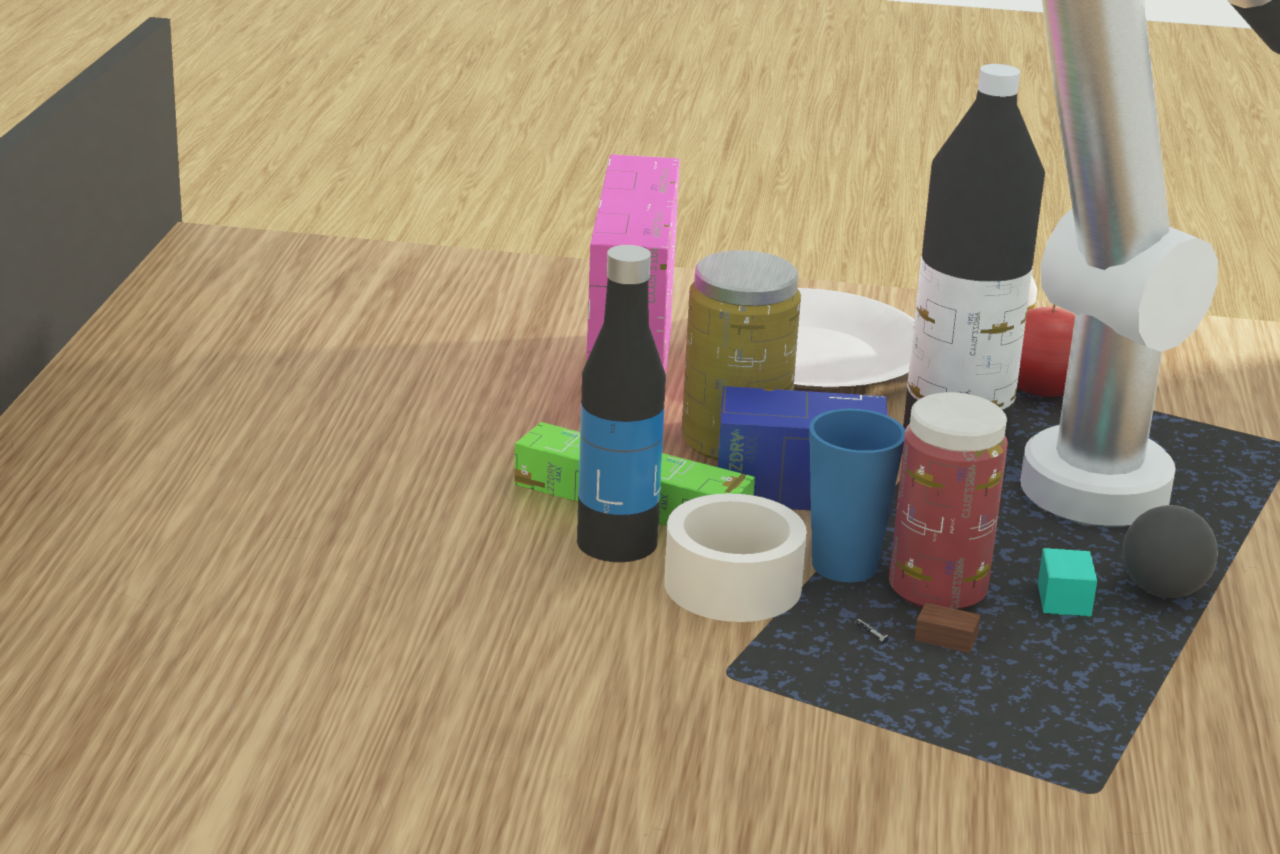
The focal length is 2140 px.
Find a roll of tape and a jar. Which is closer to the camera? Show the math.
Roll of tape: at (734, 575), depth ≈ 147.8 cm
Jar: at (737, 336), depth ≈ 165.2 cm
Comparison: 147.8 < 165.2
Answer: roll of tape
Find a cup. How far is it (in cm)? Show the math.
Position in the image: (852, 490)
Edge pixels: (857, 409), (857, 581)
Apparent size = 581 − 409 = 172 px
Real size ≈ 12.4 cm
Depth = focal length × real size / apparent size = 2140 × 12.4 / 172 = 154.3 cm
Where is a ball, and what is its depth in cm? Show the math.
Position in the image: (1170, 551)
Edge pixels: (1136, 518), (1203, 584)
Apparent size = √((1203 − 1136)² + (584 − 518)²) = 94 px
Real size ≈ 6.5 cm
Depth = focal length × real size / apparent size = 2140 × 6.5 / 94 = 148.0 cm
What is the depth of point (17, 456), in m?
1.67
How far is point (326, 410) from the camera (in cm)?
176.1
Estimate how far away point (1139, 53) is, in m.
1.45
